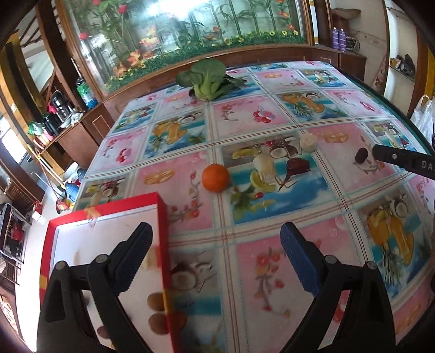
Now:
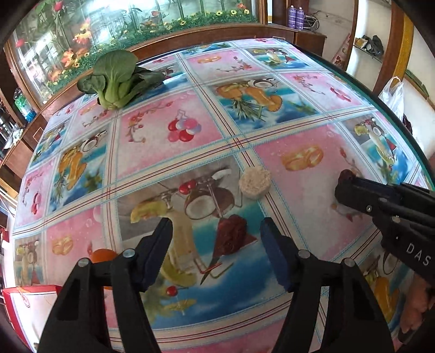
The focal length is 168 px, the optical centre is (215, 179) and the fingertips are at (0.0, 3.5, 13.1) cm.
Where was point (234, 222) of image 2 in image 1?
[298, 161]
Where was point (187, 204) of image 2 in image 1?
[270, 151]
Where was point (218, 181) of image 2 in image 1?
[288, 142]
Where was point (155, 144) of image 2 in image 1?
[246, 122]
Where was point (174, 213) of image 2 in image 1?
[263, 154]
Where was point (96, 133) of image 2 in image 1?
[191, 113]
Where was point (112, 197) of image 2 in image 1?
[216, 146]
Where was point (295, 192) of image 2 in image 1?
[331, 153]
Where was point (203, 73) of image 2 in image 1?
[270, 85]
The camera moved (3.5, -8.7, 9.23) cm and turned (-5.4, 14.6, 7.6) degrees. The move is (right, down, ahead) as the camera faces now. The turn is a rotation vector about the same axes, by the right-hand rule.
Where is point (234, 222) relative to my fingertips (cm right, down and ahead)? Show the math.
In image 1: (298, 161)
Lens distortion: small
With the camera's turn undone = (298, 161) rotated by (5.4, -14.6, -7.6) degrees = (247, 139)
Parallax in y = 139 - 222 = -83 px
Pixels from centre = 139 - 179 = -40 px
Depth = (focal length * move down - pixels from centre * move ahead) / parallax = (168 * (-8.7) - (-40) * 9.23) / (-83) = (-1461.6 - (-369.2)) / (-83) = -1092.4 / (-83) = 13.2 cm
Right of the camera = (x - centre x) * depth / focal length = (234 - 215) * 13.2 / 168 = 1.5 cm
Down from the camera = (y - centre y) * depth / focal length = (222 - 179) * 13.2 / 168 = 3.4 cm
From the fingertips = (right, down, depth) - fingertips = (1.5, 3.4, 13.2) - (0.0, 3.5, 13.1) = (1.5, -0.1, 0.1) cm
Between the fingers? yes
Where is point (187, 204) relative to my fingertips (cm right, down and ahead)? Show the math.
In image 1: (270, 151)
Lens distortion: small
With the camera's turn undone = (270, 151) rotated by (5.4, -14.6, -7.6) degrees = (221, 132)
Parallax in y = 132 - 204 = -72 px
Pixels from centre = 132 - 179 = -47 px
Depth = (focal length * move down - pixels from centre * move ahead) / parallax = (168 * (-8.7) - (-47) * 9.23) / (-72) = (-1461.6 - (-433.81)) / (-72) = -1027.79 / (-72) = 14.3 cm
Right of the camera = (x - centre x) * depth / focal length = (187 - 215) * 14.3 / 168 = -2.4 cm
Down from the camera = (y - centre y) * depth / focal length = (204 - 179) * 14.3 / 168 = 2.1 cm
From the fingertips = (right, down, depth) - fingertips = (-2.4, 2.1, 14.3) - (0.0, 3.5, 13.1) = (-2.4, -1.4, 1.2) cm
Between the fingers? no
